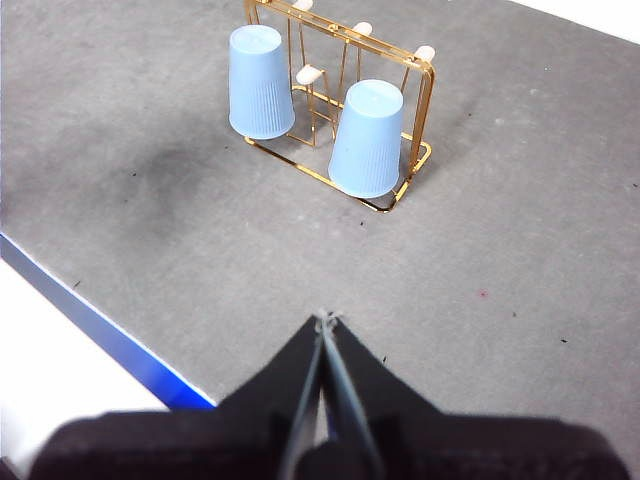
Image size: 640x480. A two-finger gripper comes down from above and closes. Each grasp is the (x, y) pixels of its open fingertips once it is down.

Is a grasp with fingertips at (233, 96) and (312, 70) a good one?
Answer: No

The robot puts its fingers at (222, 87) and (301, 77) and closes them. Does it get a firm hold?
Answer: No

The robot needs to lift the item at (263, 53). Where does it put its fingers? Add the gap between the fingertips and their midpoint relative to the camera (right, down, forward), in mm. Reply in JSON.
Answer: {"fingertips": [[219, 78], [293, 50]], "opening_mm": 88, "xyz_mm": [-76, -187, 486]}

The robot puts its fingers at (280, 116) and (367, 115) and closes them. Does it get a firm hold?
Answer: No

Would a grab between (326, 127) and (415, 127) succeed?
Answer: Yes

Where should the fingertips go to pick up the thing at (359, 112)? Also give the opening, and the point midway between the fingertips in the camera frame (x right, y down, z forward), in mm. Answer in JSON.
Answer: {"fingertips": [[329, 124], [412, 131]], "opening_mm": 84, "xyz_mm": [43, -112, 456]}

